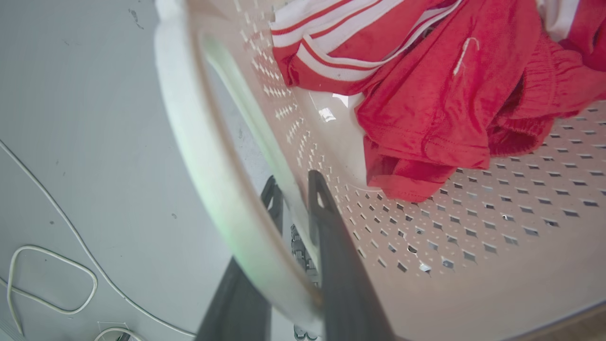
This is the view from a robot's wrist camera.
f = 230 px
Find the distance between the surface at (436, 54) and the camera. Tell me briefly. Along the camera's viewing axis, the surface at (436, 54) is 20.7 centimeters out.
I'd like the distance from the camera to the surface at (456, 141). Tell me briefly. From the lens, the surface at (456, 141) is about 20.0 centimeters away.
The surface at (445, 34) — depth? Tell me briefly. The distance from the camera to the surface at (445, 34) is 20.5 centimeters.
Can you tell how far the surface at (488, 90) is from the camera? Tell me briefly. Seen from the camera, the surface at (488, 90) lies at a depth of 19.7 centimeters.
